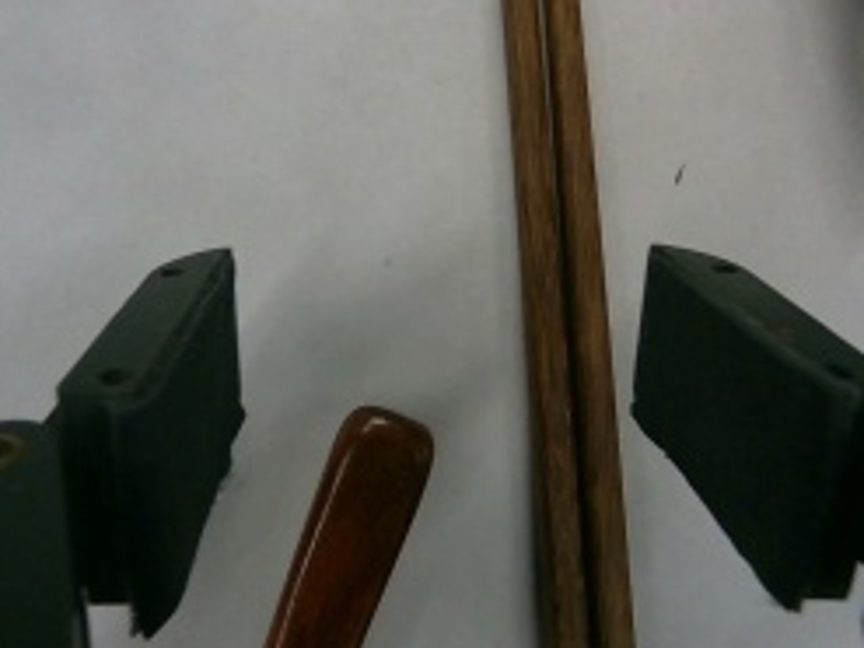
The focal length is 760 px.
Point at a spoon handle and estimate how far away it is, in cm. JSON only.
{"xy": [348, 541], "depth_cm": 11.9}
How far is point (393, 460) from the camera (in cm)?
11.9
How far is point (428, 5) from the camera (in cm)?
13.2
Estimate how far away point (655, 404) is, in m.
0.096
